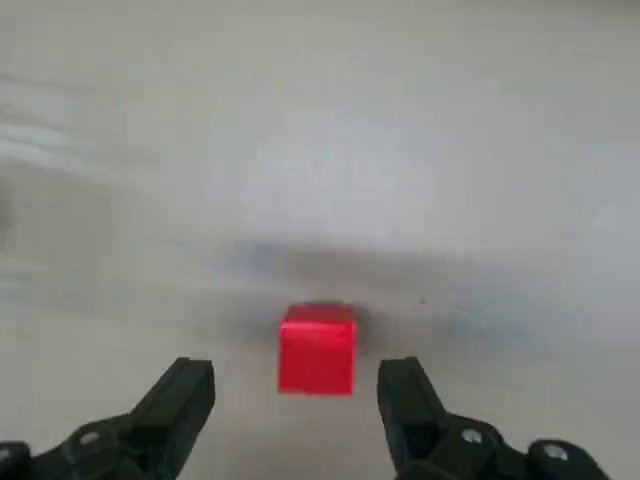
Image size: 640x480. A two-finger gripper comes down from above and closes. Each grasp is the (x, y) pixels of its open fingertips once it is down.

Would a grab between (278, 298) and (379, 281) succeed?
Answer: No

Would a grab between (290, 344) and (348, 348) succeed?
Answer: No

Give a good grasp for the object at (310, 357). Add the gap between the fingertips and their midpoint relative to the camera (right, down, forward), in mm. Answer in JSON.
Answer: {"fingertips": [[270, 344], [368, 348]], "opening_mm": 72, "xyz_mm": [-3, 75, 283]}

